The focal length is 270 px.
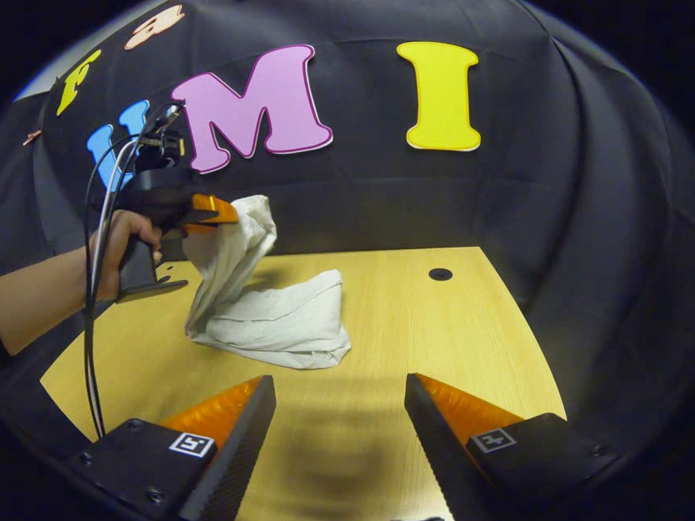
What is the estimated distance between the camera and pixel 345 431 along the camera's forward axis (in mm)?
261

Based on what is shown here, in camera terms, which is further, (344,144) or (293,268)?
(293,268)

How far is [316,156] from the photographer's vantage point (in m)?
0.529

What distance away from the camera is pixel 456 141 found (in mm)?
468

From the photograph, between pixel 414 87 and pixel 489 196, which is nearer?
pixel 414 87

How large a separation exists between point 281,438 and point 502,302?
0.463 m

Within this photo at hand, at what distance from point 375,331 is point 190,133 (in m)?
0.662

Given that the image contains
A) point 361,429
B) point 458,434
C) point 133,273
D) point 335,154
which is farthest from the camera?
point 335,154

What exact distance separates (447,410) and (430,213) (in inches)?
22.56

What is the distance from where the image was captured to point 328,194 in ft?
1.953

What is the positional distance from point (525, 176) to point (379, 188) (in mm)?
374

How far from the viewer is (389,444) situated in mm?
235

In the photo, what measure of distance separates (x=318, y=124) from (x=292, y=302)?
0.418 m

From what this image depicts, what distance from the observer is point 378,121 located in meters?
0.463

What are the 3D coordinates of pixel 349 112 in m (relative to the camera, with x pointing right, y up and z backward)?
(0.009, 0.347, -0.452)

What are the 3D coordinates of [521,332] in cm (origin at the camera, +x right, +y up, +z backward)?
(30.0, -13.6, -35.4)

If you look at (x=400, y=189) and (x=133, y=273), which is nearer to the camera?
(x=133, y=273)

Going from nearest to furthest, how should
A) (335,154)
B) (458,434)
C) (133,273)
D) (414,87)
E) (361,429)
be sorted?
(458,434)
(133,273)
(361,429)
(414,87)
(335,154)

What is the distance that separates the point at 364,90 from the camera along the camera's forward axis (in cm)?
41.4

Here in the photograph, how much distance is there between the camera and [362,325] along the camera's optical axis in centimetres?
45.2

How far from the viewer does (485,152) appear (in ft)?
1.557

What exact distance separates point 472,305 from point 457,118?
0.434 meters

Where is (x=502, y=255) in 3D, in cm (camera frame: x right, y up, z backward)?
(42.7, 2.0, -62.0)
